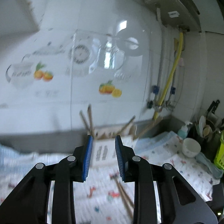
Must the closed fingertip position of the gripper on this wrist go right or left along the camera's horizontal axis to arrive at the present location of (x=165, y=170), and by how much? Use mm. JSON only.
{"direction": "right", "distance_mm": 51}

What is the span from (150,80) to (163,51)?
0.638 feet

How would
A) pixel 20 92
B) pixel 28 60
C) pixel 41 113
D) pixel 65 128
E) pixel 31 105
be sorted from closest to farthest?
1. pixel 28 60
2. pixel 20 92
3. pixel 31 105
4. pixel 41 113
5. pixel 65 128

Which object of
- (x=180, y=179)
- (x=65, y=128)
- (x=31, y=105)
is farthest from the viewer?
(x=65, y=128)

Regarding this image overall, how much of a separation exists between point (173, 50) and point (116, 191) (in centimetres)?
74.7

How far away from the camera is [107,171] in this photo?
34.5cm

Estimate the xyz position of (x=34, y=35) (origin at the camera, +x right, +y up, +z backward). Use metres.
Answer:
(-0.230, 0.235, -0.192)

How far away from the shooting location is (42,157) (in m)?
0.30

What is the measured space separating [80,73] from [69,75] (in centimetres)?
3.4

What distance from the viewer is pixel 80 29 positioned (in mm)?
255

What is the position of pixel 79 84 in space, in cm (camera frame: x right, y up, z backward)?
(-10.7, 9.2, -33.1)

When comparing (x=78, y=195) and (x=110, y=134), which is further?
(x=110, y=134)

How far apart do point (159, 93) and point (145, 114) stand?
0.14 metres

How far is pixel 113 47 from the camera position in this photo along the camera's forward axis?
0.33 metres

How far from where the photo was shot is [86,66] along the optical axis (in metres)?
0.32

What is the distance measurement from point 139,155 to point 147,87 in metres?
0.32

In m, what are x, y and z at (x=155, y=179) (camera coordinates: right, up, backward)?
(0.035, -0.052, -0.066)

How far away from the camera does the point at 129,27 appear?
0.32m

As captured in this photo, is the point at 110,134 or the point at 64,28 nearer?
the point at 64,28

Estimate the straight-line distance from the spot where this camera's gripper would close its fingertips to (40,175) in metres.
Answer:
0.09

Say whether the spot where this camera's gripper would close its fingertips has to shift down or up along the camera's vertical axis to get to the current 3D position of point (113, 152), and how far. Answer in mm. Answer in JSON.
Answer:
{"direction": "down", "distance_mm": 107}

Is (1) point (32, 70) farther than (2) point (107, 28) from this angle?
No

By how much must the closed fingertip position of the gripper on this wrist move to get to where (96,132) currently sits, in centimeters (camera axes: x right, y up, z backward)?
(-4.2, -3.7, -22.6)

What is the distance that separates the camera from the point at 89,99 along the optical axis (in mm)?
368

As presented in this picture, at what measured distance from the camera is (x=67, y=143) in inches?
14.37

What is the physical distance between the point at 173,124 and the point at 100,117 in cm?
53.7

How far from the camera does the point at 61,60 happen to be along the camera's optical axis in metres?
0.27
